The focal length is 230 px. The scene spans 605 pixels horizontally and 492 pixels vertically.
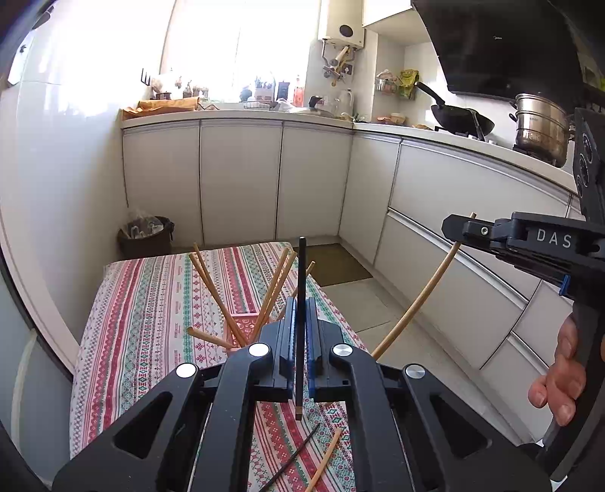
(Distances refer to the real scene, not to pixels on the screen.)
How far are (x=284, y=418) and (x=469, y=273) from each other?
689mm

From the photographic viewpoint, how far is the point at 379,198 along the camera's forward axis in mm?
1032

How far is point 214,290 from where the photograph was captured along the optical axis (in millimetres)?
324

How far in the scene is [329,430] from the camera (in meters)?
0.267

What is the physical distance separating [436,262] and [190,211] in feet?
3.635

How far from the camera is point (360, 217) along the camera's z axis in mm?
1195

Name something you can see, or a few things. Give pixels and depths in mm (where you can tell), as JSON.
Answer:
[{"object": "black stick", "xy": [292, 458]}, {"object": "worktop", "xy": [151, 303], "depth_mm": 448}, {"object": "pink holder", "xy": [246, 326], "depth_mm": 353}, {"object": "tan stick", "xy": [325, 462]}, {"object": "black chopstick", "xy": [301, 288]}, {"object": "tan chopstick", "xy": [416, 303]}]

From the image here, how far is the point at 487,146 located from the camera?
0.473m

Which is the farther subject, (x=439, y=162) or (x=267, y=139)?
(x=267, y=139)

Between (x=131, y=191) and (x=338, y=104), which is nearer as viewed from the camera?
(x=131, y=191)

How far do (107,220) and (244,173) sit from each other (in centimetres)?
67.2

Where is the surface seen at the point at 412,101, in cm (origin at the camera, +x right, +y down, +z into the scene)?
(76.5, -101.8, 125.6)

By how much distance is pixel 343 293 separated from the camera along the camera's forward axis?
1.063 metres

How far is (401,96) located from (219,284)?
162.6cm

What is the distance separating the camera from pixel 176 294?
49.5 centimetres

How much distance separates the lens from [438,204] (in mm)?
725

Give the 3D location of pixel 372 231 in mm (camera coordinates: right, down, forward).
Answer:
(346, -81, 1119)
